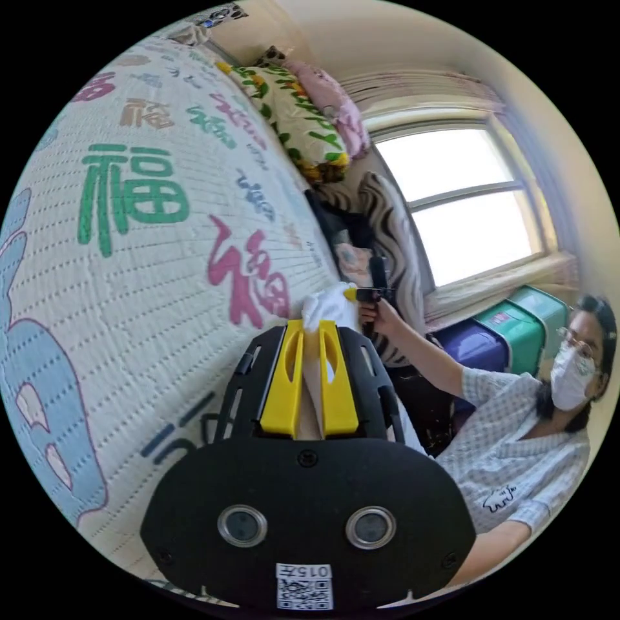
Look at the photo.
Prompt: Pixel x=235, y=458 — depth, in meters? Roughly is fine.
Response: Roughly 0.04 meters from the viewpoint.

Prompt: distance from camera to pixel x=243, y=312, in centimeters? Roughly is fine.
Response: About 15 centimeters.

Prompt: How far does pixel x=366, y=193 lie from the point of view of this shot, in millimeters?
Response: Depth: 822 millimeters.

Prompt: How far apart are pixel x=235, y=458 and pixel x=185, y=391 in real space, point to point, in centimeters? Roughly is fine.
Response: It's about 6 centimeters.

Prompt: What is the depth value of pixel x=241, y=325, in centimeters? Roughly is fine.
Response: The camera is 14 centimeters from pixel x=241, y=325.

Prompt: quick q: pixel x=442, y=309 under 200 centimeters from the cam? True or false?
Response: true

